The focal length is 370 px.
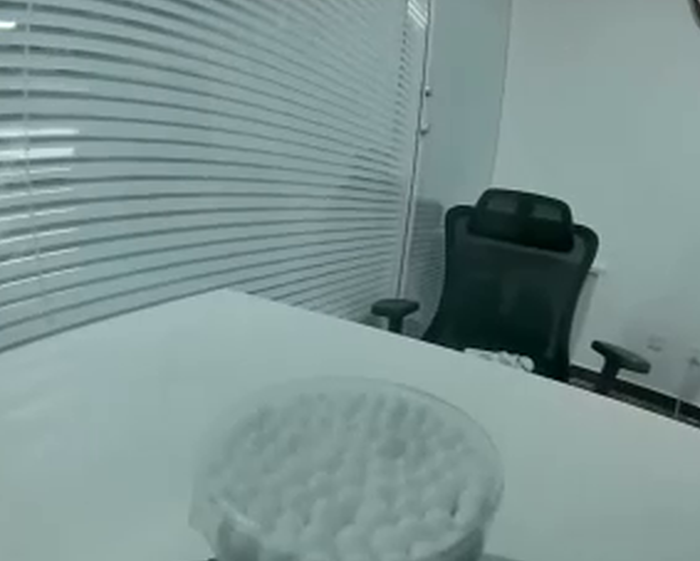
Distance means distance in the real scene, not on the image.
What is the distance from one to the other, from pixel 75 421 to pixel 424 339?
110.8 cm

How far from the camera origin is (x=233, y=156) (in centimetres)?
54.2

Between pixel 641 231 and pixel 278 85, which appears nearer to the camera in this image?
pixel 278 85

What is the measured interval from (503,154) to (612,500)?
2040 millimetres

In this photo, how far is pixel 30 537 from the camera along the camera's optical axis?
10.5cm

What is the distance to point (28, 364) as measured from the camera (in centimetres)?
26.8

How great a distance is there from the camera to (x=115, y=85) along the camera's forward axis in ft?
1.223

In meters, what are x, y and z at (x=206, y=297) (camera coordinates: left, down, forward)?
(0.190, 0.018, 0.481)

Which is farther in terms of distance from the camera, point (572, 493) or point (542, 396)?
point (542, 396)

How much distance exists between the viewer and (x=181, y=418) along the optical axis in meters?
0.211

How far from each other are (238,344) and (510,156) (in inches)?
77.52

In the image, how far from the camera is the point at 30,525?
11.1 centimetres

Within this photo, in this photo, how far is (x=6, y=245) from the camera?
11.56 inches

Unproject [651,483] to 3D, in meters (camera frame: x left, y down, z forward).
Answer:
(-0.193, 0.114, 0.175)

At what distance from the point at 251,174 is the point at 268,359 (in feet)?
1.194

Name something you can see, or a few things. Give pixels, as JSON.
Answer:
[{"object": "cotton swab container", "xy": [347, 520]}]

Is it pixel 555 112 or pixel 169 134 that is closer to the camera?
pixel 169 134

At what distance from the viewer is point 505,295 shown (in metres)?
1.174
